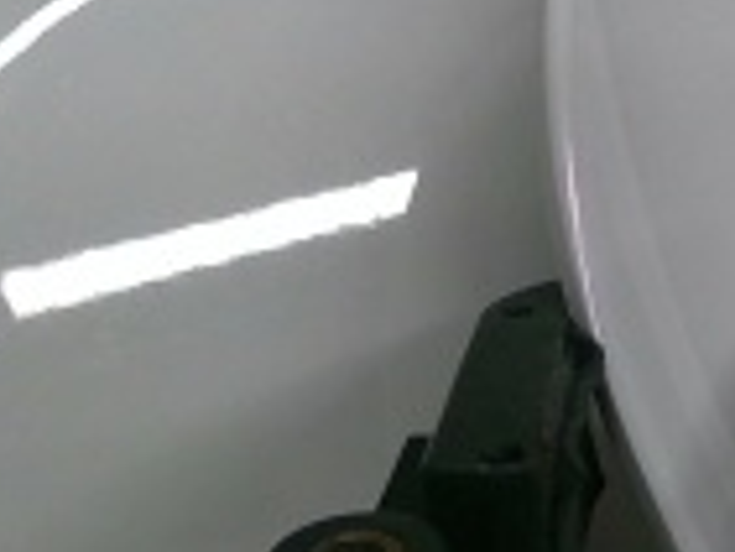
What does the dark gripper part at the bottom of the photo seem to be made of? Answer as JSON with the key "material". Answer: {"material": "plastic"}
Depth to the surface at (570, 486), please. Answer in cm. Round it. Answer: 8
Okay, the surface at (721, 361) versus the spot near (75, 221): which one's closer to the camera? Answer: surface at (721, 361)
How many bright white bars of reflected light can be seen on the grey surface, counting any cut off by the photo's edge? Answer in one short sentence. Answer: There are two bright white bars.
Determine whether the surface at (49, 247) is located at a distance greater than 32 cm from the camera. (yes/no) Answer: no
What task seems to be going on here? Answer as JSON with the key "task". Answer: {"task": "moving the gripper up to the curved edge of a pale object, perhaps to grasp it"}
